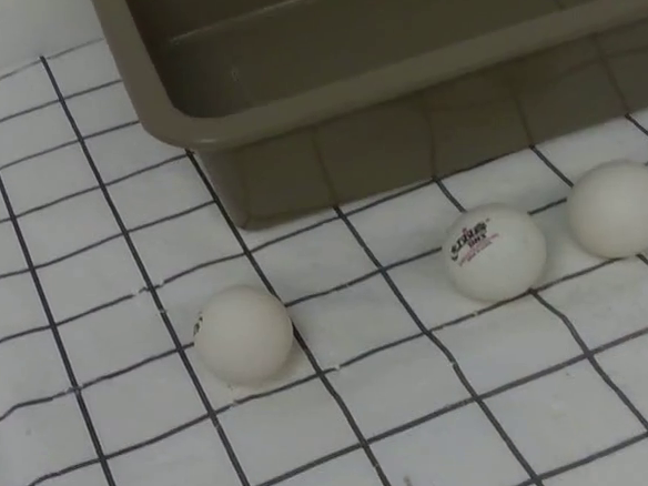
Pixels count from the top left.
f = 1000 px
Question: Teleop here, how wide is the plain ball @ (x=243, y=333) so I can set the jaws?
[a] 0.039 m
[b] 0.027 m
[c] 0.057 m
[d] 0.018 m
Answer: a

Question: Estimate the distance between the camera and the plain ball @ (x=243, y=333).
[a] 0.390 m
[b] 1.659 m
[c] 0.804 m
Answer: a

